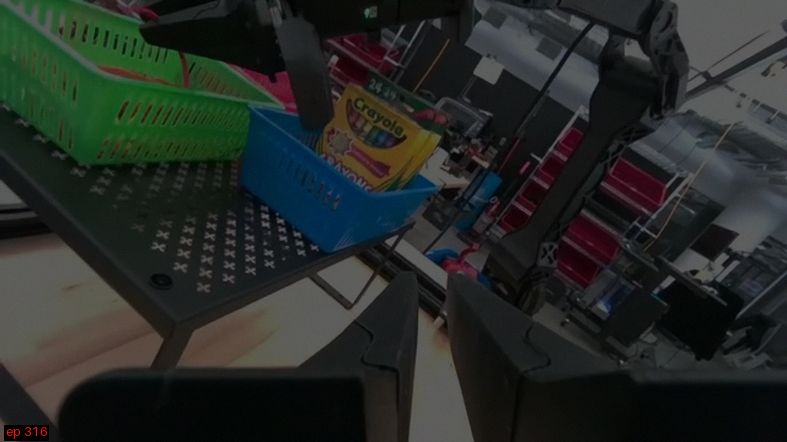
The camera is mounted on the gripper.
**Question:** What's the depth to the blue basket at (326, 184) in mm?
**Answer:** It's about 252 millimeters away.

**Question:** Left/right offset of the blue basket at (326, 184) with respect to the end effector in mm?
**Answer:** Just about 55 millimeters left.

